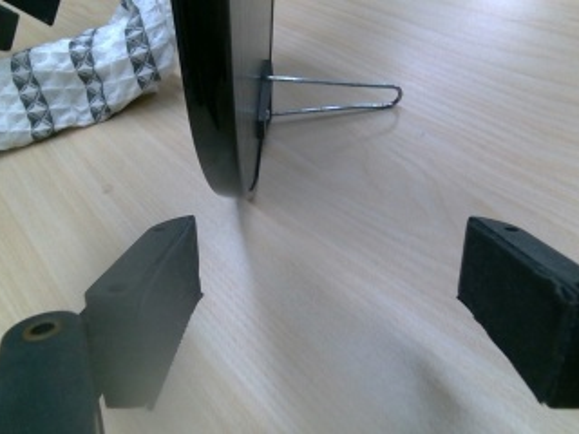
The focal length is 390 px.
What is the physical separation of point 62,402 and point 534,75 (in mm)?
255

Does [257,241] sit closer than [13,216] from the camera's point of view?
Yes

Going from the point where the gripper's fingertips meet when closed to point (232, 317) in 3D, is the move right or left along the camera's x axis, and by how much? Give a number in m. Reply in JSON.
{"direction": "left", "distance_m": 0.032}

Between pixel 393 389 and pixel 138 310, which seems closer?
pixel 138 310

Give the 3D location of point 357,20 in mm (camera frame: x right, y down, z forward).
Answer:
(48, -139, 276)

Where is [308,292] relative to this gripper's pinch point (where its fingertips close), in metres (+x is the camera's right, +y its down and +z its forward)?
(-0.003, 0.023, 0.041)

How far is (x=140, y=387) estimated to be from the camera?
71mm

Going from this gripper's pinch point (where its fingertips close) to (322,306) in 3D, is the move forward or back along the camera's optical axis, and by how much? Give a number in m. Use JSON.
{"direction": "forward", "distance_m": 0.036}

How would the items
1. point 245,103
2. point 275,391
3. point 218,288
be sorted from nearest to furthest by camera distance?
point 245,103 → point 275,391 → point 218,288

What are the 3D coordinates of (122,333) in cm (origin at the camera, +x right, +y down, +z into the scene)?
(-2.8, 2.0, 6.7)

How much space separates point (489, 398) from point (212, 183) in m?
0.114

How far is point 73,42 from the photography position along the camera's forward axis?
0.775 feet

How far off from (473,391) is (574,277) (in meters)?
0.071

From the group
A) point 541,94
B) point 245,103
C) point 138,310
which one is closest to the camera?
point 138,310

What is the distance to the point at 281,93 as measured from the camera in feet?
0.771

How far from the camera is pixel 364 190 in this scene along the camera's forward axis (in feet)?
0.593

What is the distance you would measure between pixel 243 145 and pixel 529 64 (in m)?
0.193

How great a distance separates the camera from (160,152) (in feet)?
0.711

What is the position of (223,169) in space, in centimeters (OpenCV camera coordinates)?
(-2.1, -1.5, 12.7)

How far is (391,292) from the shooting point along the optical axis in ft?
0.488

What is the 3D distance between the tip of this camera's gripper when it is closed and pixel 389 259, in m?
0.055

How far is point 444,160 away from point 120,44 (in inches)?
7.65

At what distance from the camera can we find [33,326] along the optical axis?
63 mm

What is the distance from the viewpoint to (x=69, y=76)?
233mm

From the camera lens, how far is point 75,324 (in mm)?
63

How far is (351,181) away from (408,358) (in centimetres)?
8.4

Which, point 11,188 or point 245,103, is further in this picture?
point 11,188
